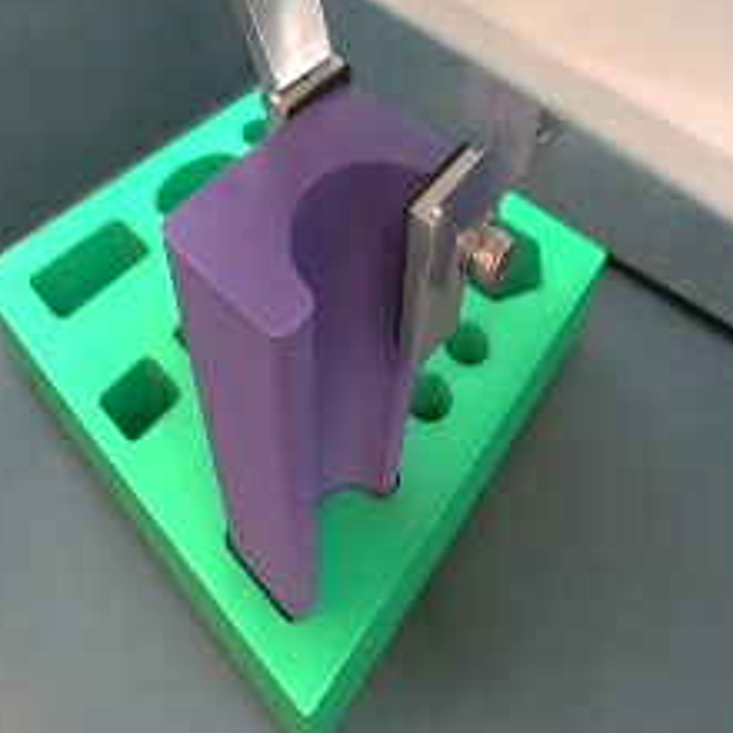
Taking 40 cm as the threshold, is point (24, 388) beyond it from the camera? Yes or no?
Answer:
No.
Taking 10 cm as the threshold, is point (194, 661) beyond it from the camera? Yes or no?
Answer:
Yes.
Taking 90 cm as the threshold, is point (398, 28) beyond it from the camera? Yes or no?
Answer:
No.
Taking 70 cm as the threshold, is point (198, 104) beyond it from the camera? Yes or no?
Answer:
No.
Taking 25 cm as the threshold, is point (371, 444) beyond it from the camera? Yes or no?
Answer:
No.
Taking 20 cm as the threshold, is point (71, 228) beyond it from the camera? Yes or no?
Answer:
Yes.
